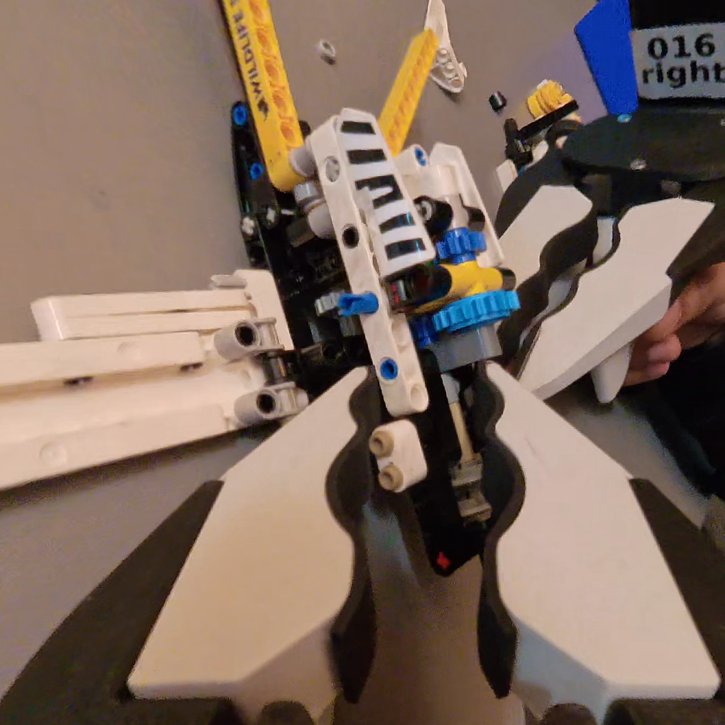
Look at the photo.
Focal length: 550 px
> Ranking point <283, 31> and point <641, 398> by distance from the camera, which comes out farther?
Point <641, 398>
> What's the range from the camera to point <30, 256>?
132 mm
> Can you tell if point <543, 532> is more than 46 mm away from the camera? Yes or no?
Yes
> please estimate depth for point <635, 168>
199 mm
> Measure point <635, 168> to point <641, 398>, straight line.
187 mm
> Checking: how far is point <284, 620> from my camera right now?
69 mm
